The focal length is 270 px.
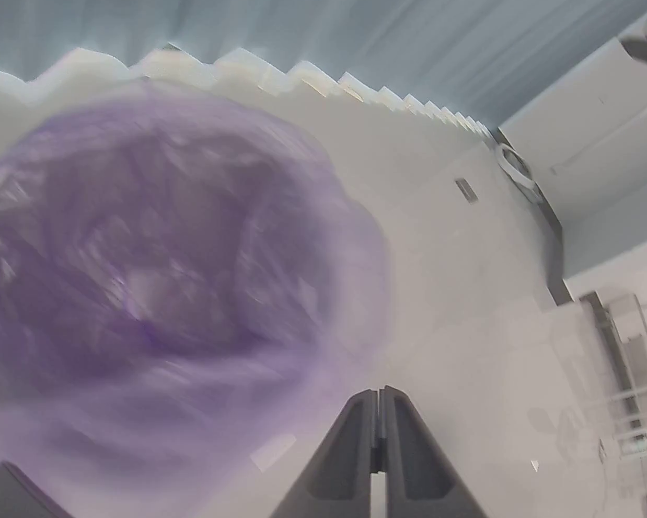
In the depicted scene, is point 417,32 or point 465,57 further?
point 465,57

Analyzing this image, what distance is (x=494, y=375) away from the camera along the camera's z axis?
59.8cm

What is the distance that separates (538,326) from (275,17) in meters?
1.356

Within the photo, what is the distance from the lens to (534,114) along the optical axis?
5.230ft

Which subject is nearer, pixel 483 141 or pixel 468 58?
pixel 468 58

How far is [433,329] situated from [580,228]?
74.64 inches

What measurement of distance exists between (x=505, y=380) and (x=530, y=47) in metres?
1.540

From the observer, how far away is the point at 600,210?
1.429 metres

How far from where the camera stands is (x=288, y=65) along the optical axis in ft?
2.039

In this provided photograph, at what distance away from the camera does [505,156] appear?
168.8cm

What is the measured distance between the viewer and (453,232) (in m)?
0.792

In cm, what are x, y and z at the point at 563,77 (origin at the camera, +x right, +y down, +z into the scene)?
(177.9, -141.7, 130.4)

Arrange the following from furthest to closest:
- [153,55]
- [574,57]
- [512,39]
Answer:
1. [574,57]
2. [512,39]
3. [153,55]

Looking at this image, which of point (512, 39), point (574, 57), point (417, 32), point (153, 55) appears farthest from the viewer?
point (574, 57)

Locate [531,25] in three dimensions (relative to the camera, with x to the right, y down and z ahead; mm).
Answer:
(863, -1039, 720)

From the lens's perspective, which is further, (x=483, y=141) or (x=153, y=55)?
(x=483, y=141)

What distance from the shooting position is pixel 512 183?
156.0cm

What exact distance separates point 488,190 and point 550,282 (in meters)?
0.597

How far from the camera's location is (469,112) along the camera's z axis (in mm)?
1391

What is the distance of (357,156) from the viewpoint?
2.268ft

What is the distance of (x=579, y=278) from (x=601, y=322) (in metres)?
1.275

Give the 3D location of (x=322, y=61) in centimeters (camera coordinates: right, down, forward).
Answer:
(-2.2, -60.0, 71.9)

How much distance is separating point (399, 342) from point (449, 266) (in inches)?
12.54
